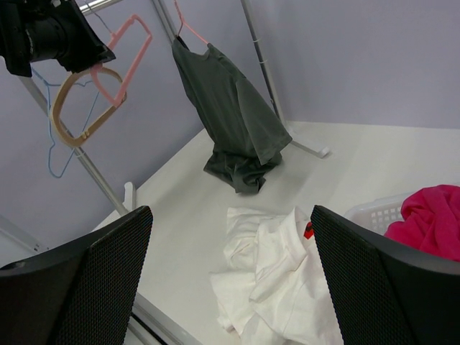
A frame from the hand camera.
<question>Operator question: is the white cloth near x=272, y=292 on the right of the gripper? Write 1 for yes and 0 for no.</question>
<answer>1</answer>
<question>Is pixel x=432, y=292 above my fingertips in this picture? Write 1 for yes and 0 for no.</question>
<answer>0.</answer>
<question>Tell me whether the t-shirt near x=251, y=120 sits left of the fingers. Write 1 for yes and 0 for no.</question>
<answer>0</answer>
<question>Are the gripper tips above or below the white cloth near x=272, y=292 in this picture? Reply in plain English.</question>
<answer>In the picture, the gripper tips are above the white cloth near x=272, y=292.</answer>
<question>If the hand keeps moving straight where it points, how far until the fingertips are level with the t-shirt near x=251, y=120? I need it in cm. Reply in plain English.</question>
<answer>Approx. 35.8 centimeters.</answer>
